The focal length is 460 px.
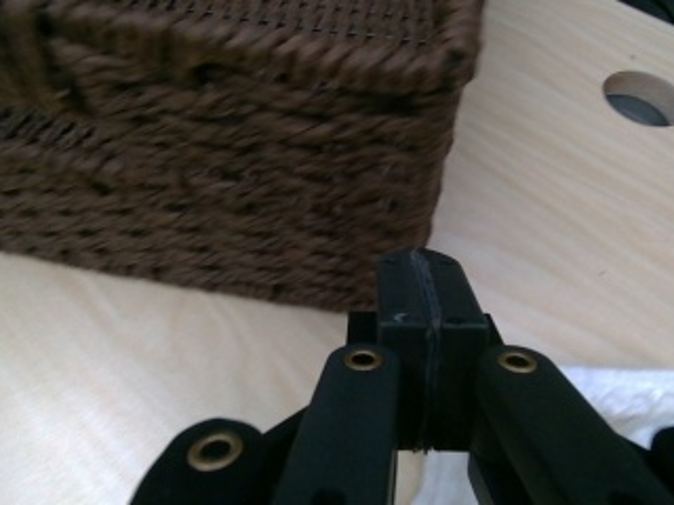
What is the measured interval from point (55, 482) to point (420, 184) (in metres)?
0.161

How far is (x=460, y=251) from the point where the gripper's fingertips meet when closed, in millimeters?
106

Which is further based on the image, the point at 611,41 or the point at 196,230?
the point at 611,41

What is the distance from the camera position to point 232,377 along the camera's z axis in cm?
18.2

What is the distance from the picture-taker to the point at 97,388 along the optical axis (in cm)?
18.1

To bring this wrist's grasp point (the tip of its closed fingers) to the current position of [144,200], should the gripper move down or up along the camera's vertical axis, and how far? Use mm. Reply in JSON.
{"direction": "up", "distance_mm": 24}

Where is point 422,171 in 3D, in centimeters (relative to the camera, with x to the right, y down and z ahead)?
(2.4, -2.2, 12.5)

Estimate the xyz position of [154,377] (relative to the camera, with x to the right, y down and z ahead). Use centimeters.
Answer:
(-7.1, 4.9, 18.3)

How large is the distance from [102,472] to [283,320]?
8.2 centimetres

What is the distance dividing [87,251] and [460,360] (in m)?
0.173

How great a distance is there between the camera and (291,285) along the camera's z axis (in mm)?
183

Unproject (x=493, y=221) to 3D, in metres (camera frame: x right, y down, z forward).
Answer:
(0.076, -0.015, 0.217)

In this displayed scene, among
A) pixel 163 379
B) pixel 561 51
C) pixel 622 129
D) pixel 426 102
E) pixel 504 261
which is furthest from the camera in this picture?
pixel 561 51

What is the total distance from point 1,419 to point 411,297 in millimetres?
173

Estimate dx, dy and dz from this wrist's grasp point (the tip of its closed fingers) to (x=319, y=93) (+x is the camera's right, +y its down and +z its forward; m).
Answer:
(-0.021, -0.046, 0.001)

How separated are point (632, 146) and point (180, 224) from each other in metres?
0.237

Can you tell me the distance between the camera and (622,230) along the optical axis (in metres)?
0.213

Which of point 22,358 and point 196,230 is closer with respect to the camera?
point 196,230

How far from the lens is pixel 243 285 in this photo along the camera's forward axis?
191 mm

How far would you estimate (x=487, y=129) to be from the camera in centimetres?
25.0

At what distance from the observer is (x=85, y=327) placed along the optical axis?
195mm

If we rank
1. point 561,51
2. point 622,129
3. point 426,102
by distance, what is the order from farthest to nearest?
point 561,51
point 622,129
point 426,102

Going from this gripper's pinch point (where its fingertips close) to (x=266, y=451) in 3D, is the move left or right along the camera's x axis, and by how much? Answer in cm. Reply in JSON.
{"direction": "left", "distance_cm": 2.5}

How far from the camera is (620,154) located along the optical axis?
0.784ft

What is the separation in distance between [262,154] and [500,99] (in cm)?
18.5

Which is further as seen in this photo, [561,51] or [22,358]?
[561,51]

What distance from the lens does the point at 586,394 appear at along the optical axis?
0.168 meters
